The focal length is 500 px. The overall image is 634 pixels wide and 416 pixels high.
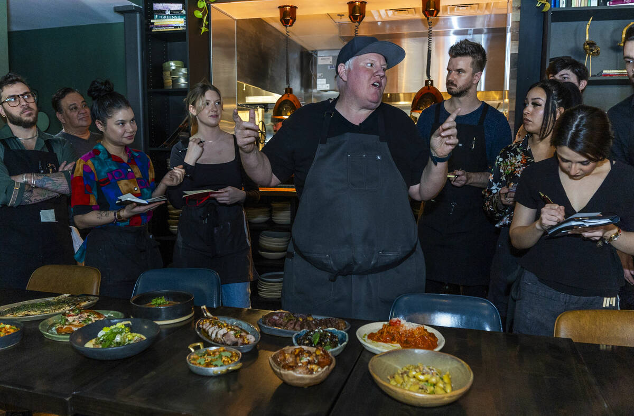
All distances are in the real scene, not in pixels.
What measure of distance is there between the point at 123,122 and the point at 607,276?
2.58 m

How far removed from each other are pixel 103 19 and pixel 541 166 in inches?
202

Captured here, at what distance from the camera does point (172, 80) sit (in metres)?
4.59

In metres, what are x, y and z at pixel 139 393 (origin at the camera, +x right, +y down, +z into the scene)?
(-0.47, 0.49, 1.33)

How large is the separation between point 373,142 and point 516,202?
0.73 metres

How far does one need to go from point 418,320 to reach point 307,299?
505mm

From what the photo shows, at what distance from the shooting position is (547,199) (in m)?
2.12

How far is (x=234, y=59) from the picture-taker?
17.0 feet

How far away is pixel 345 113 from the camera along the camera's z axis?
2285mm

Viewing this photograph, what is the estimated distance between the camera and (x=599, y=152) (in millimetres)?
1970

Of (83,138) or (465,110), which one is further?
(83,138)

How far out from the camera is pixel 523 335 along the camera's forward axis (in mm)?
1737

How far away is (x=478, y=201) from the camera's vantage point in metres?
3.05

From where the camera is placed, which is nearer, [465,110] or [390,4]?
[465,110]

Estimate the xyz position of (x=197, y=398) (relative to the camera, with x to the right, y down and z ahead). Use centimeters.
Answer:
(-31, 50, 130)

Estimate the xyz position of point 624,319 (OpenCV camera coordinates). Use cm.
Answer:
(116, 42, 189)

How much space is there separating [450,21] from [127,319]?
5.44 m

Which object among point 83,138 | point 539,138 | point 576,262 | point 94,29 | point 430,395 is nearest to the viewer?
point 430,395

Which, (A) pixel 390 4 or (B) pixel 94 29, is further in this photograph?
(B) pixel 94 29

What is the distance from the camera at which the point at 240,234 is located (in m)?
3.10

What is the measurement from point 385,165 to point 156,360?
4.01 feet

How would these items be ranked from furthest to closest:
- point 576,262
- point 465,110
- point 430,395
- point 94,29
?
point 94,29 → point 465,110 → point 576,262 → point 430,395

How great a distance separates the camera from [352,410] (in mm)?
1249
